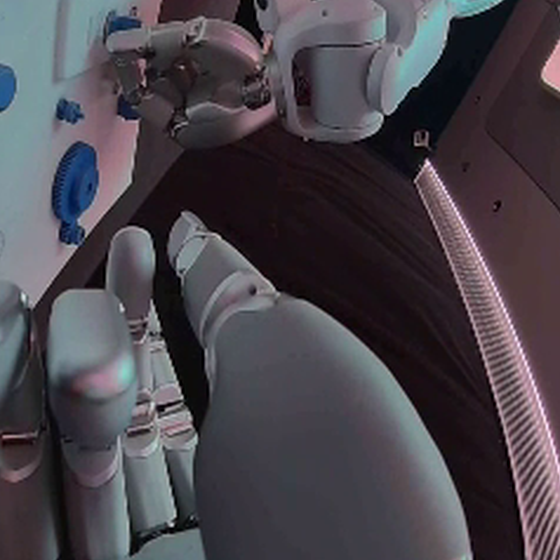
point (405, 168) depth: 3.289 metres
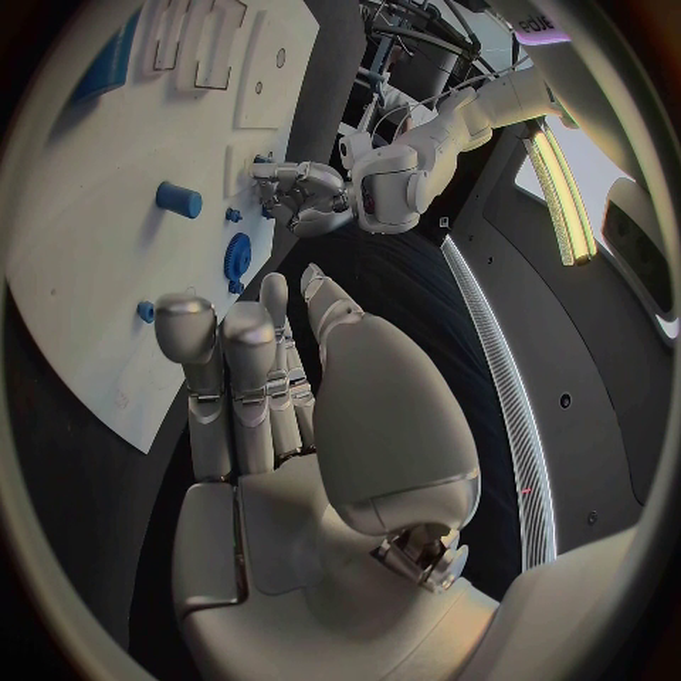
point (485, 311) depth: 1.620 metres
